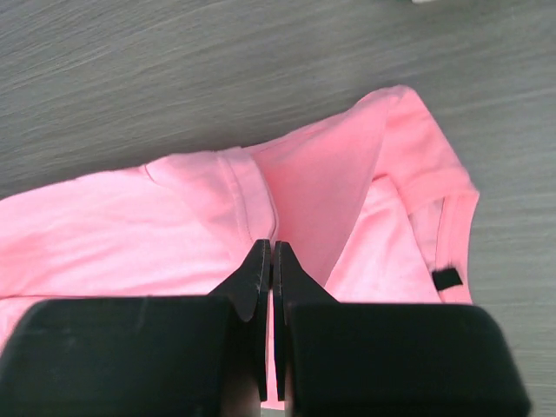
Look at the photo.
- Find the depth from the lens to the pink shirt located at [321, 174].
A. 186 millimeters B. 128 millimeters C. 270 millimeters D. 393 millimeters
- C
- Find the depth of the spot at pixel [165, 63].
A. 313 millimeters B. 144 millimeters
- A
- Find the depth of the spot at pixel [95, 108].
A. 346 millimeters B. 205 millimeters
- A
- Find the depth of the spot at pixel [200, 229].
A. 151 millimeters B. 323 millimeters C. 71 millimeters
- B
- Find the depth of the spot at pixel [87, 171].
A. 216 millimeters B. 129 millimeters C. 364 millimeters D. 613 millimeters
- C
